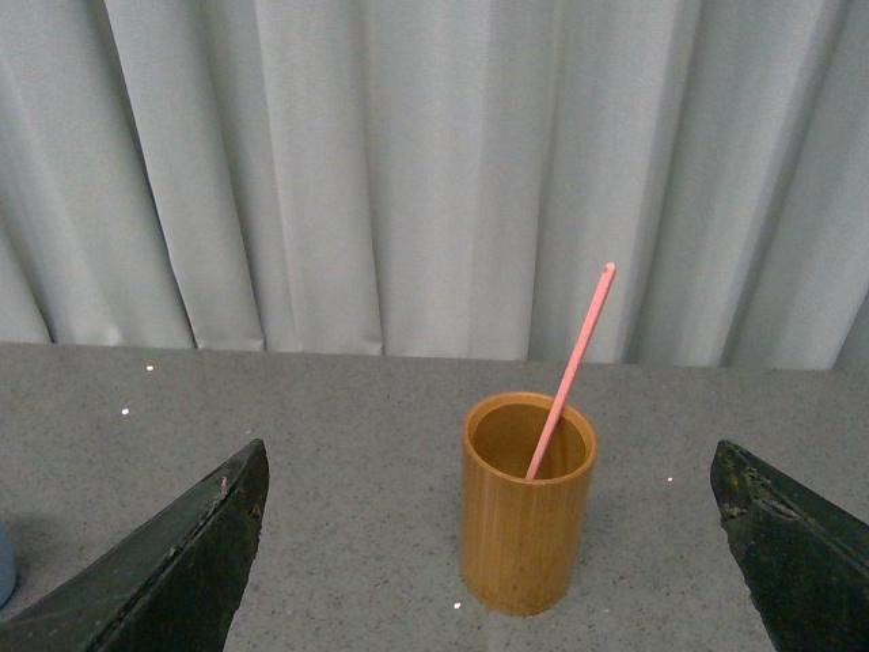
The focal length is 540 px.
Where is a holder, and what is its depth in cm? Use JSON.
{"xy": [528, 531], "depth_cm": 31.6}
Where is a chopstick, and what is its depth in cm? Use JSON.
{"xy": [570, 368], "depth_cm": 34.5}
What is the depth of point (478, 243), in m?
0.552
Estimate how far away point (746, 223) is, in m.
0.543
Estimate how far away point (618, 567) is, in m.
0.395
